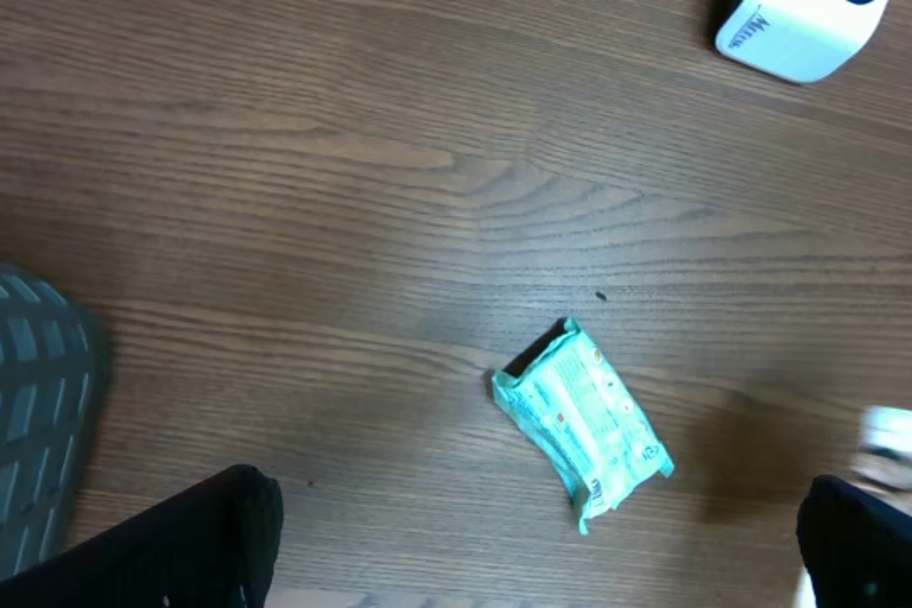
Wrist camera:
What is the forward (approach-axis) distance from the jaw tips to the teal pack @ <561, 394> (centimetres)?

approx. 21cm

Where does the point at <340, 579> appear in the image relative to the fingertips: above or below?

below

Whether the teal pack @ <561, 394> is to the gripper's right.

yes

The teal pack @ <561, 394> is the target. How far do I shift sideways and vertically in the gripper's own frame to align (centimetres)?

2cm to the right and 12cm down

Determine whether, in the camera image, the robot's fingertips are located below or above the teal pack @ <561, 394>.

below

